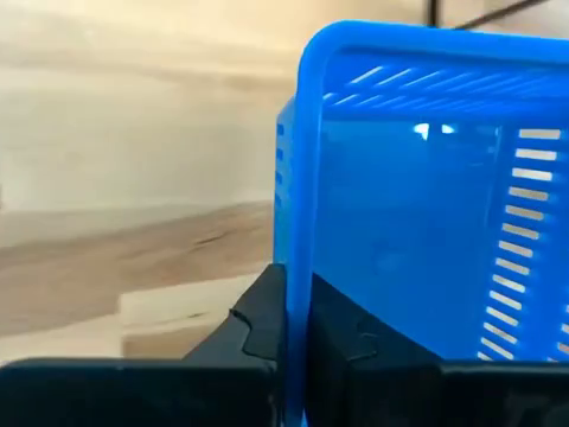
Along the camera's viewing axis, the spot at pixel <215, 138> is 21 cm out.
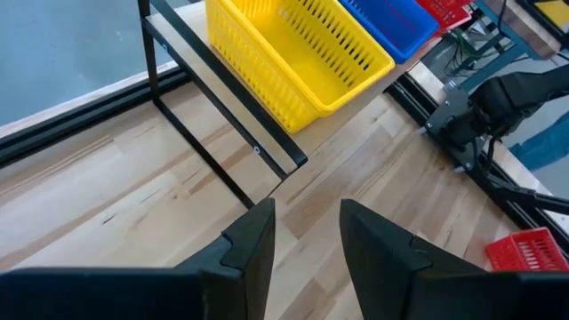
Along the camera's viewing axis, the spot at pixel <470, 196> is 56 cm out.
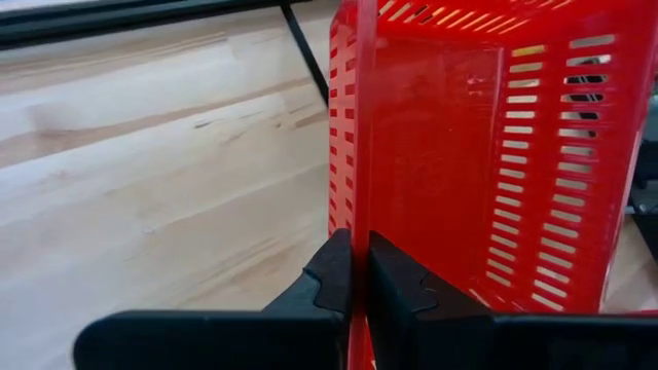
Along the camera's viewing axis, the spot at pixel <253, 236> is 31 cm out.
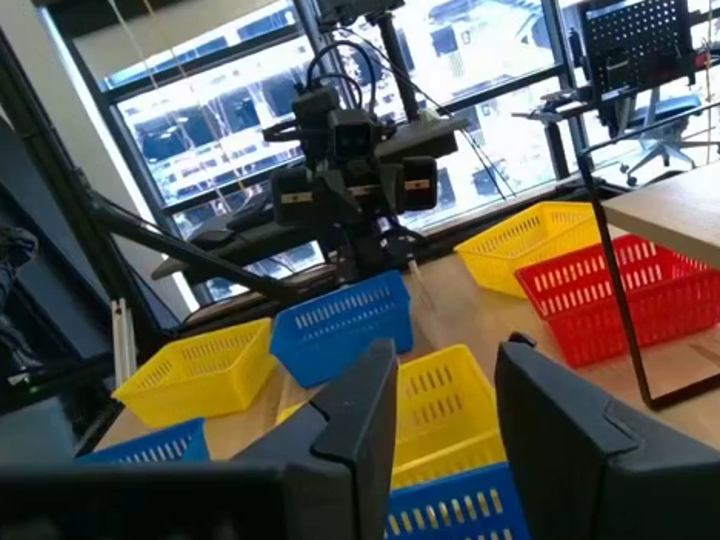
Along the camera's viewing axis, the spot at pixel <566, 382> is 8 cm out.
